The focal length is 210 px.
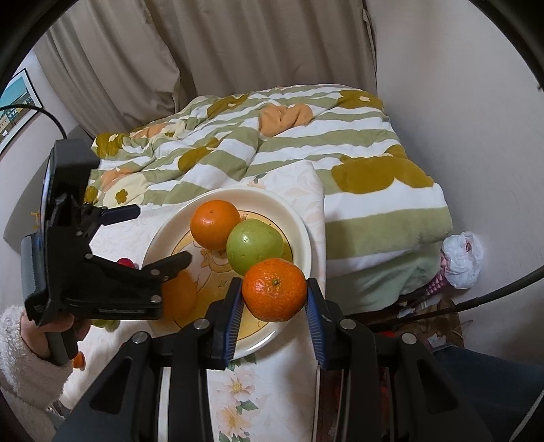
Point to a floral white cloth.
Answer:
(272, 391)

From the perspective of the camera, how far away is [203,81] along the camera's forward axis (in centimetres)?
99.8

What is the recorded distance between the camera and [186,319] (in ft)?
0.645

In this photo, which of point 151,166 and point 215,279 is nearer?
point 215,279

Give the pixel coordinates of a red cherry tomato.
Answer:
[126, 262]

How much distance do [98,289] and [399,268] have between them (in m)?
0.507

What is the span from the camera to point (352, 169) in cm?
41.3

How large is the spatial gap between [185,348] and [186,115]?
1219 millimetres

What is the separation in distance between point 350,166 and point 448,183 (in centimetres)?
41.4

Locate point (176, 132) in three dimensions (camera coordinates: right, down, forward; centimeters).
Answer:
(-48.7, -50.4, 88.8)

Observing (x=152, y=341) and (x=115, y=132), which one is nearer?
(x=152, y=341)

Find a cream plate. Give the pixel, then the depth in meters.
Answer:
(296, 224), 0.205 meters

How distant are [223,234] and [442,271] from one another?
0.590m

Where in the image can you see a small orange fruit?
(79, 362)

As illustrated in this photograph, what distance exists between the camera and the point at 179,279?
19.2 cm

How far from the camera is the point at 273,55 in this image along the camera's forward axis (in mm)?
871

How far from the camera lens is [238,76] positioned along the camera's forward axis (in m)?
1.013

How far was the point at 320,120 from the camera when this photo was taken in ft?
2.180

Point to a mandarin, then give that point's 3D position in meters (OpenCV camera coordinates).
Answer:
[274, 289], at (0.001, 0.028, 0.100)

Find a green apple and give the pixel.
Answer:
[255, 247]

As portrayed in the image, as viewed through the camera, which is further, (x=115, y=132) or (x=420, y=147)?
(x=115, y=132)

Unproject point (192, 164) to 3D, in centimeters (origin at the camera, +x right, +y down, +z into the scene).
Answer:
(-27.9, -23.5, 66.4)

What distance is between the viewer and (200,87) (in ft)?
3.388
